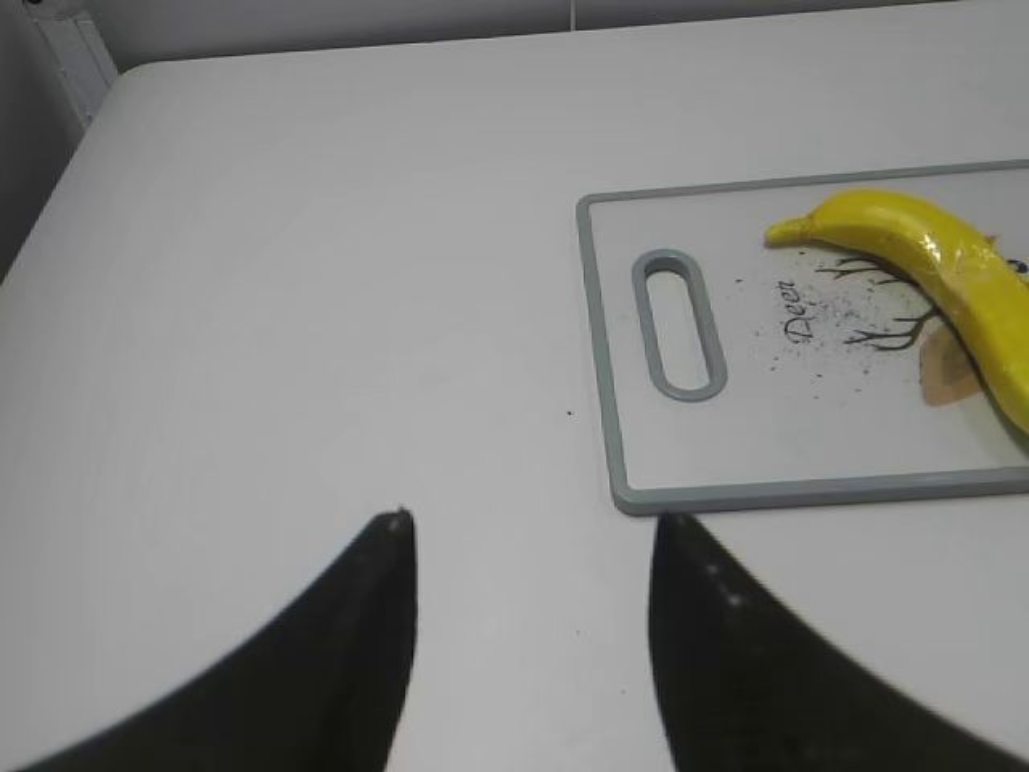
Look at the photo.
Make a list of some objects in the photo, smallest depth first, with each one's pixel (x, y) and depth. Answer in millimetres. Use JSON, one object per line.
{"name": "yellow banana", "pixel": [988, 304], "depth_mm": 390}
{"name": "white cutting board", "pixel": [822, 399], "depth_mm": 394}

